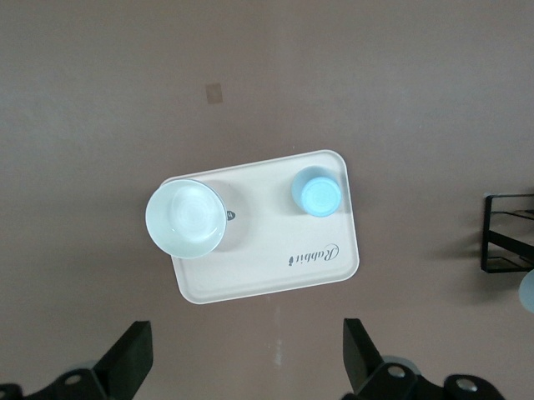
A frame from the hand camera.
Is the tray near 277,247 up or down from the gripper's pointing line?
down
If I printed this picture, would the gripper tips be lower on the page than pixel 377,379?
nope
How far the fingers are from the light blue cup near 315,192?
0.274 m
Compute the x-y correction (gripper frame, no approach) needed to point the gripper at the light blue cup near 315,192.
0.069 m to the right and 0.055 m up
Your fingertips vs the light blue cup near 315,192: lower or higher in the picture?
lower
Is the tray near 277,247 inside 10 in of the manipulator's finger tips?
nope
